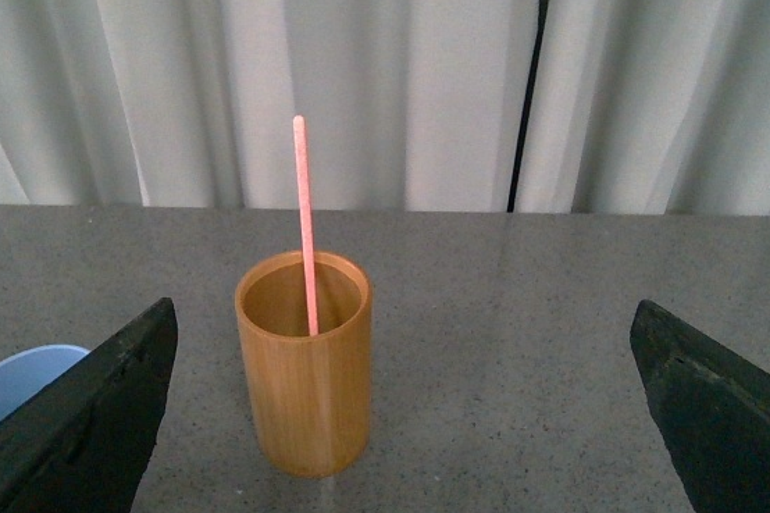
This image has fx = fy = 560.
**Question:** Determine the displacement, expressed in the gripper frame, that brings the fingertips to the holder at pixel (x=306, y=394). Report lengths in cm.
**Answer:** It needs 3.2 cm left, 19.1 cm down and 14.0 cm forward.

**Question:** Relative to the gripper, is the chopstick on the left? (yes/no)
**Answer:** Yes

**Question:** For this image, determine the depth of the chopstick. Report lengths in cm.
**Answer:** 35.2 cm or so.

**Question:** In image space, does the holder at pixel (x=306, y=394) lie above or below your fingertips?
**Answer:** In the 2D image, the holder at pixel (x=306, y=394) is below the fingertips.

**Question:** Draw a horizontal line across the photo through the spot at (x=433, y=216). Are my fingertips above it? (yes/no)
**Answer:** No.

